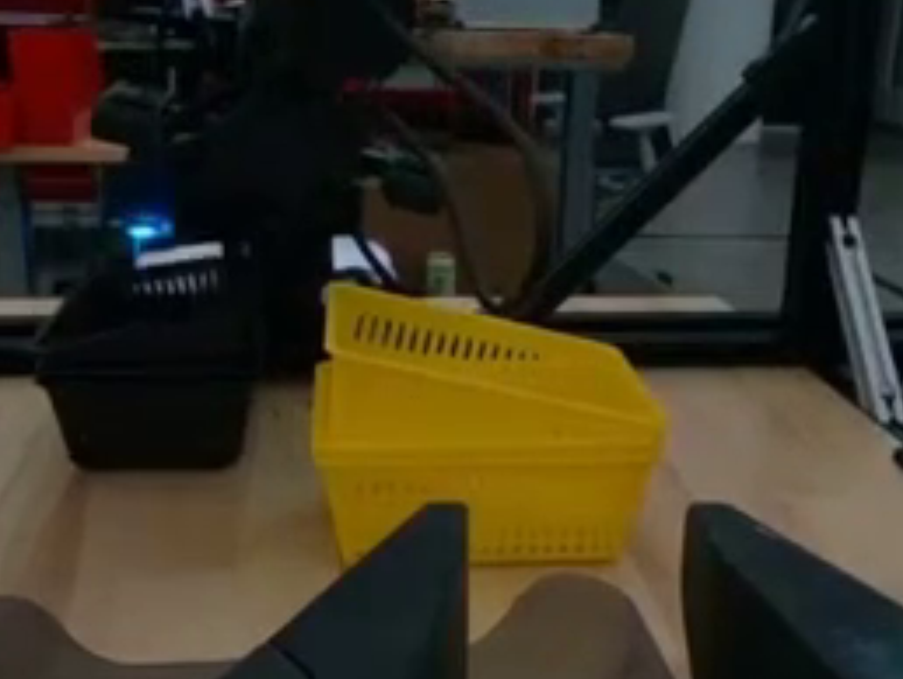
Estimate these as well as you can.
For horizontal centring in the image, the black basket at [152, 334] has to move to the right.
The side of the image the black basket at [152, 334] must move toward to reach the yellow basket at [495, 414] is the right.
